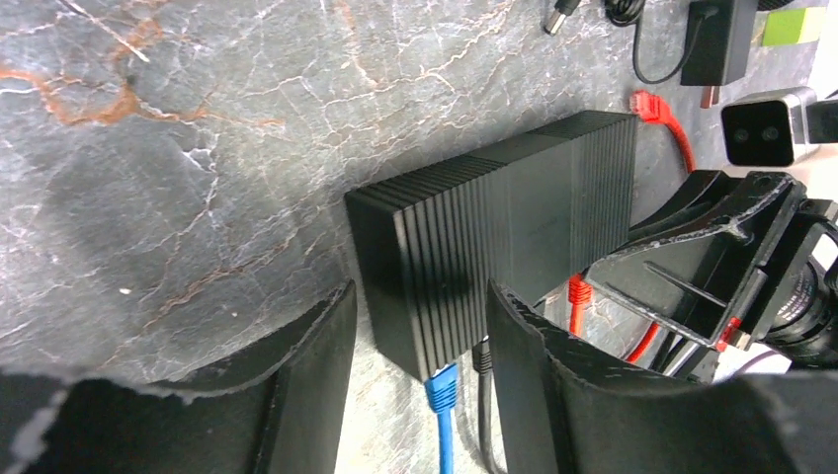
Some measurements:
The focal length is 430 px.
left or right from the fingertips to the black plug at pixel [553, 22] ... right
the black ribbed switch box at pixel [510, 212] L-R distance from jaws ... right 3 centimetres
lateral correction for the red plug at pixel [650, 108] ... right
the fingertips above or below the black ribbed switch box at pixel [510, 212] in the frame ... below
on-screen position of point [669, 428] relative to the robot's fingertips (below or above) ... below
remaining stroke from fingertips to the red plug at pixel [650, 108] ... 13 centimetres
